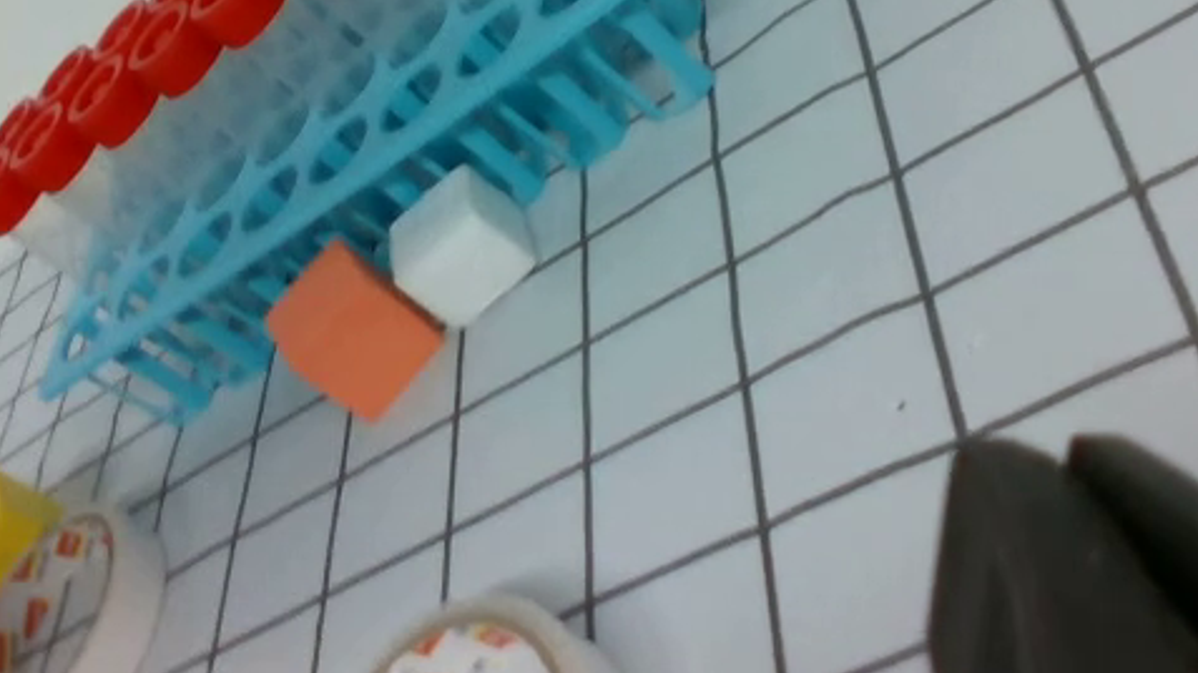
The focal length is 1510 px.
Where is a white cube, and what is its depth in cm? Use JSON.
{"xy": [463, 247], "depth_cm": 44.4}
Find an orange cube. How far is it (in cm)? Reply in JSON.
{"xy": [345, 330], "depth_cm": 45.3}
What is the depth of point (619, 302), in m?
0.41
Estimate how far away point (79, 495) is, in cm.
57.8
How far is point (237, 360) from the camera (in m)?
0.53
